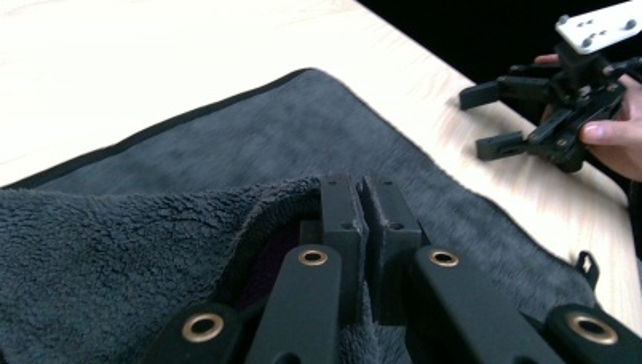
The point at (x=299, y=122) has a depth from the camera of two hundred sixty-nine millimetres.
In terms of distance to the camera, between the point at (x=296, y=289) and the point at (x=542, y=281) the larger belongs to the point at (x=542, y=281).
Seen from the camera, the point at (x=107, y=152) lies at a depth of one hundred ninety-four millimetres.
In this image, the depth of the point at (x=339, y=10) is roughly four hundred forty-five millimetres.
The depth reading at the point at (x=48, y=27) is two hundred forty millimetres.
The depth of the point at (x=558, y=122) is three hundred one millimetres.
